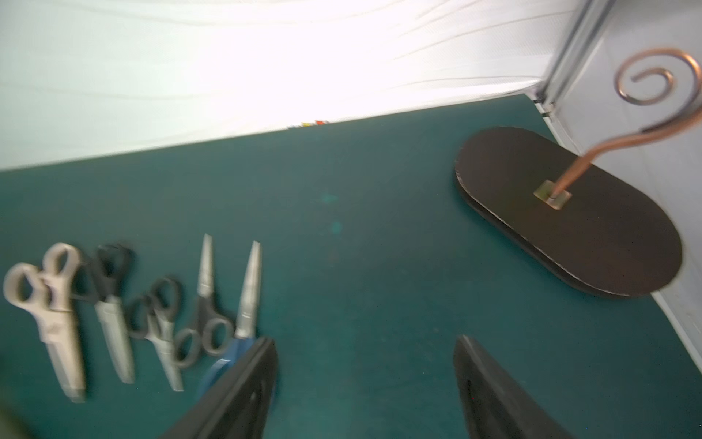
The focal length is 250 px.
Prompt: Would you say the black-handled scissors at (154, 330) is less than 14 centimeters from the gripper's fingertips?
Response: no

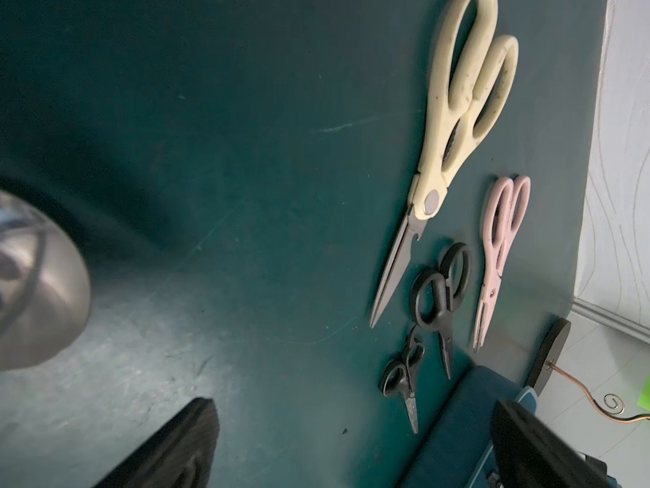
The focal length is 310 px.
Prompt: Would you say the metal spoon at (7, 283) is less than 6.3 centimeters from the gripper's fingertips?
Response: no

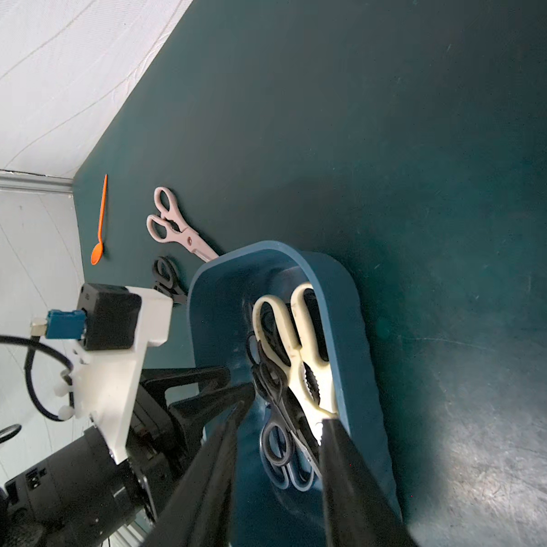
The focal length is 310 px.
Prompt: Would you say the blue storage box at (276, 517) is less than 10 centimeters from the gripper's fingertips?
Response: no

